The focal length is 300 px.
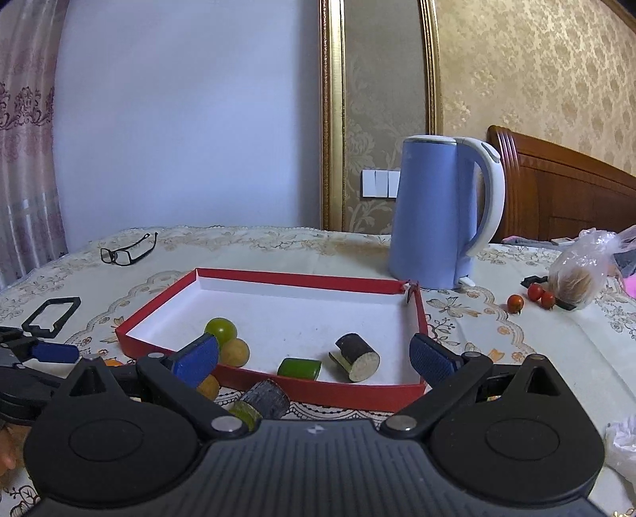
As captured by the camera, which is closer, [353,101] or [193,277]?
[193,277]

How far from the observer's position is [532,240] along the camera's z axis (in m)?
0.896

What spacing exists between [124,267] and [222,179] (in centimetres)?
57.9

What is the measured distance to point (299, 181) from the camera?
1.017 meters

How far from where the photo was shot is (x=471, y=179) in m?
0.376

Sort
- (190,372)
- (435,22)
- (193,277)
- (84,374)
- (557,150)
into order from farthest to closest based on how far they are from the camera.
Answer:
1. (557,150)
2. (435,22)
3. (193,277)
4. (190,372)
5. (84,374)

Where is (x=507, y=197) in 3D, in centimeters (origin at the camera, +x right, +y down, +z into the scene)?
(68.0, -23.8, 86.9)

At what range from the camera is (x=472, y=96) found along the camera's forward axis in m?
0.861

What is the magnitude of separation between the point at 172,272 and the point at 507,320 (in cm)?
55.1

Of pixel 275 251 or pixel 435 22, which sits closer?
pixel 275 251

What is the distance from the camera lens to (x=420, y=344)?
0.380 feet

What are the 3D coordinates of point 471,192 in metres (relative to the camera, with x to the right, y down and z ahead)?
(0.229, -0.106, 0.382)

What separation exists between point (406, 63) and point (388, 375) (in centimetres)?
97.0

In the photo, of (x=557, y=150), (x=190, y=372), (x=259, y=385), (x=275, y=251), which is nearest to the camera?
(x=190, y=372)

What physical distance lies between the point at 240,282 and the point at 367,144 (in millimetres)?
687

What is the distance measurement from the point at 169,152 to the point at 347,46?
73.6 cm

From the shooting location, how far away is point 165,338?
31.2 cm

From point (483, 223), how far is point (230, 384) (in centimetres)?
36.1

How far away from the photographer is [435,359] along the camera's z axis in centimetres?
10.2

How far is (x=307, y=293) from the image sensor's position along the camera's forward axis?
1.311ft

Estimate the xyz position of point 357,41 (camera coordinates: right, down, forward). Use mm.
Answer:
(142, -735, 769)

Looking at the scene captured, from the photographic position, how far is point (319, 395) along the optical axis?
0.220 metres
